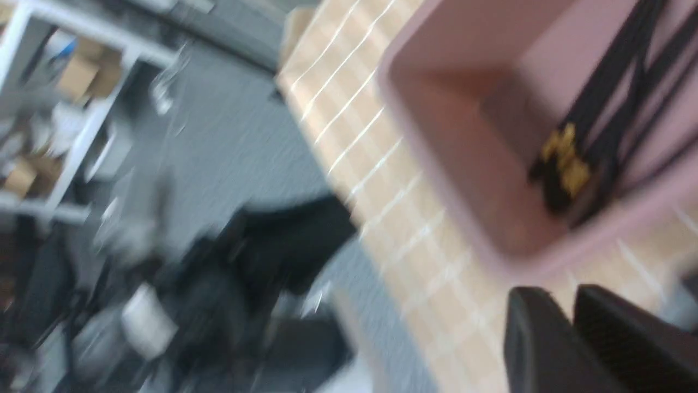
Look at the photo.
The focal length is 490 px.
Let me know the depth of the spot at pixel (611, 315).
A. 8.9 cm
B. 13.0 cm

A

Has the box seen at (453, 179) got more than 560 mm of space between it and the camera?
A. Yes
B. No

B

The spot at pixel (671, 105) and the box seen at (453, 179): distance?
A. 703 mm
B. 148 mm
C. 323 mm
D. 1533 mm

B

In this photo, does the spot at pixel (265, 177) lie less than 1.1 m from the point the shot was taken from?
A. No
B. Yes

A

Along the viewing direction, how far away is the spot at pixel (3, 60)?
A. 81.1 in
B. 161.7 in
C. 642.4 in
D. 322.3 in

A

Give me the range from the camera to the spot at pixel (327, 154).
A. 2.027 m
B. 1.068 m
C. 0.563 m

C

